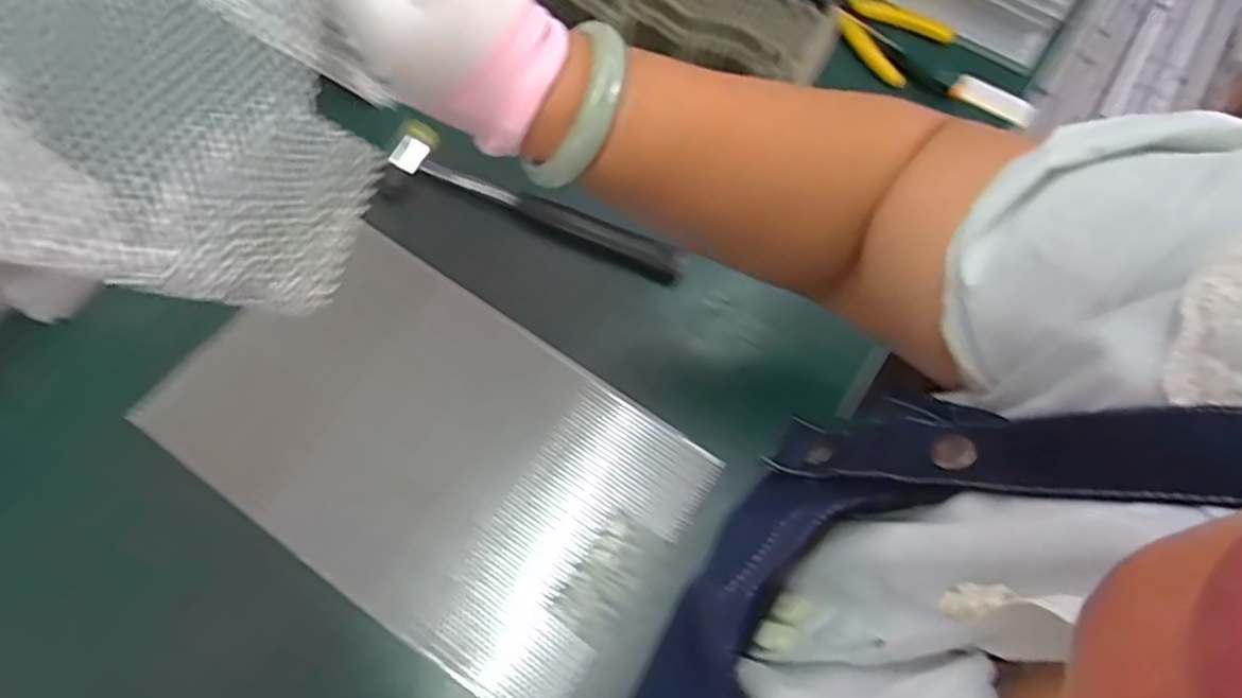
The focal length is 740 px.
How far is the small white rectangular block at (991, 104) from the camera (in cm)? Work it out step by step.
Opposite edges: (952, 83), (1033, 119)
True span ≈ 7.2 cm
Span in pixels = √((1033 − 952)² + (119 − 83)²) = 89 px
Distance = focal length × true span / span in pixels = 740 × 7.2 / 89 = 59.9 cm
